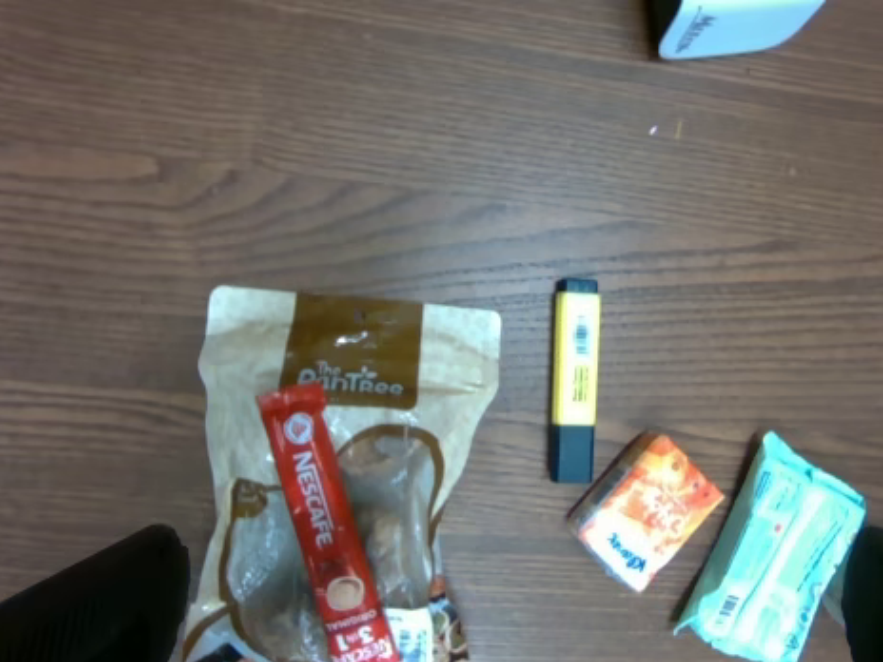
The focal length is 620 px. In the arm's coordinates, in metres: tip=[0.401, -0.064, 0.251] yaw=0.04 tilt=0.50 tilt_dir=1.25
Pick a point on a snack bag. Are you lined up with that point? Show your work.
Snack bag: at (398, 358)
Going straight down, the gripper lands at: (419, 410)
Error right in the image ≈ -0.011 m
Error up in the image ≈ 0.026 m
Image right, in the arm's axes = (cos(yaw), sin(yaw)) = (cos(0.04), sin(0.04)) = (0.999, 0.040)
Image up, in the arm's axes = (-sin(yaw), cos(yaw)) = (-0.040, 0.999)
Move = error right × image right + error up × image up = -0.011 × (0.999, 0.040) + 0.026 × (-0.040, 0.999) = (-0.012, 0.026) m
Goal = tip + move = (0.401, -0.064) + (-0.012, 0.026) = (0.389, -0.038) m
Distance to move = √((-0.012)² + 0.026²) = 0.029 m
Lined up (within 0.02 m)? 0.029 ≥ 0.02, so no
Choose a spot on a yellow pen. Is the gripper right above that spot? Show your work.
Yellow pen: at (575, 316)
Going straight down, the gripper lands at: (419, 410)
Error right in the image ≈ 0.086 m
Error up in the image ≈ 0.052 m
Image right, in the arm's axes = (cos(yaw), sin(yaw)) = (cos(0.04), sin(0.04)) = (0.999, 0.040)
Image up, in the arm's axes = (-sin(yaw), cos(yaw)) = (-0.040, 0.999)
Move = error right × image right + error up × image up = 0.086 × (0.999, 0.040) + 0.052 × (-0.040, 0.999) = (0.084, 0.055) m
Goal = tip + move = (0.401, -0.064) + (0.084, 0.055) = (0.485, -0.009) m
Distance to move = √(0.084² + 0.055²) = 0.100 m
Lined up (within 0.02 m)? 0.100 ≥ 0.02, so no
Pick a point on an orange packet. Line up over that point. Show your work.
Orange packet: at (651, 497)
Going straight down, the gripper lands at: (419, 410)
Error right in the image ≈ 0.128 m
Error up in the image ≈ -0.049 m
Image right, in the arm's axes = (cos(yaw), sin(yaw)) = (cos(0.04), sin(0.04)) = (0.999, 0.040)
Image up, in the arm's axes = (-sin(yaw), cos(yaw)) = (-0.040, 0.999)
Move = error right × image right + error up × image up = 0.128 × (0.999, 0.040) + (-0.049) × (-0.040, 0.999) = (0.130, -0.044) m
Goal = tip + move = (0.401, -0.064) + (0.130, -0.044) = (0.531, -0.108) m
Distance to move = √(0.130² + (-0.044)²) = 0.137 m
Lined up before moving (within 0.02 m)? 0.137 ≥ 0.02, so no
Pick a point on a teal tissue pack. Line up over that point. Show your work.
Teal tissue pack: at (796, 516)
Going straight down, the gripper lands at: (419, 410)
Error right in the image ≈ 0.220 m
Error up in the image ≈ -0.063 m
Image right, in the arm's axes = (cos(yaw), sin(yaw)) = (cos(0.04), sin(0.04)) = (0.999, 0.040)
Image up, in the arm's axes = (-sin(yaw), cos(yaw)) = (-0.040, 0.999)
Move = error right × image right + error up × image up = 0.220 × (0.999, 0.040) + (-0.063) × (-0.040, 0.999) = (0.222, -0.054) m
Goal = tip + move = (0.401, -0.064) + (0.222, -0.054) = (0.623, -0.118) m
Distance to move = √(0.222² + (-0.054)²) = 0.228 m
Lined up before moving (within 0.02 m)? 0.228 ≥ 0.02, so no
